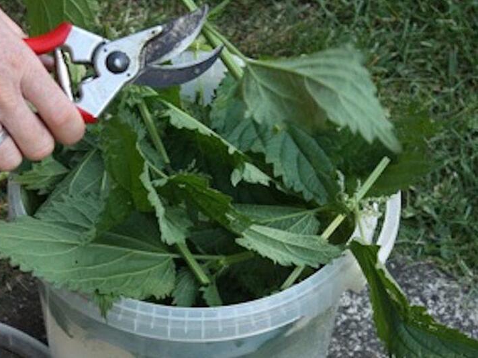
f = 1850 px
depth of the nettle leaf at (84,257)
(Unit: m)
~1.219 m
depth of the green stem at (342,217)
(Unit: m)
~1.257 m
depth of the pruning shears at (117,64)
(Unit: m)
~1.165 m
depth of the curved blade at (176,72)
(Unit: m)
~1.182 m
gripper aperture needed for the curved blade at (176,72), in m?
~0.013 m
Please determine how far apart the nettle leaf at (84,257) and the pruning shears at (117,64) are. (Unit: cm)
~13.7 cm
